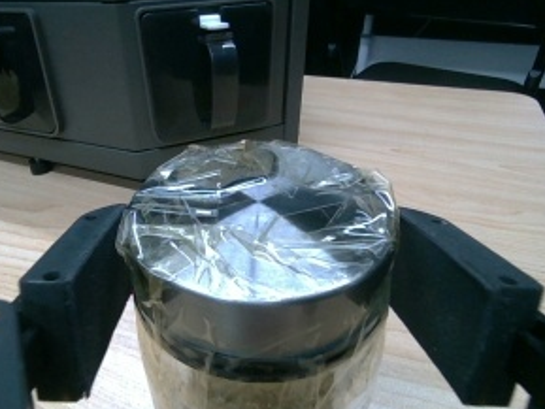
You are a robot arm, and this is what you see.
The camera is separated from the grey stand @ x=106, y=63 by 191 millimeters.
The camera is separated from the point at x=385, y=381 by 143 millimeters.
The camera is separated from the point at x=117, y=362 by 142 millimeters.
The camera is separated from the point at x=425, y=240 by 83 millimeters.
